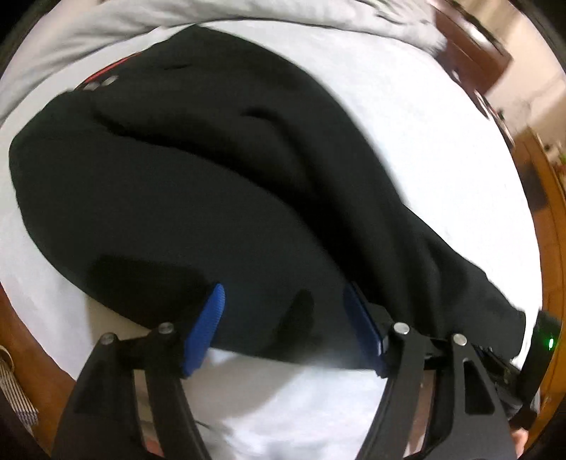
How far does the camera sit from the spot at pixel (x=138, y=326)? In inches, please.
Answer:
4.8
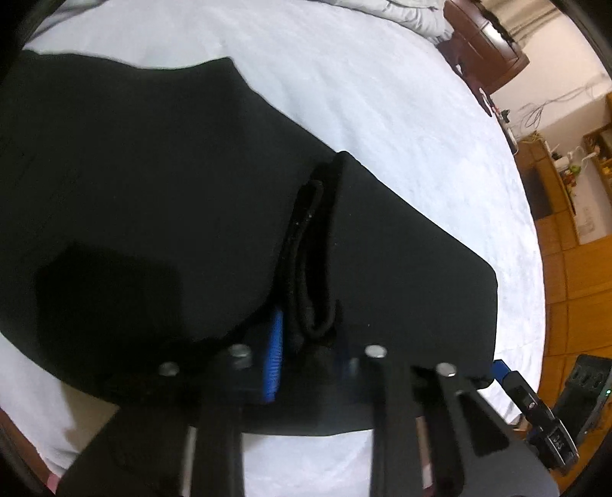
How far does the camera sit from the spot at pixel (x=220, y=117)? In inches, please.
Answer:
5.1
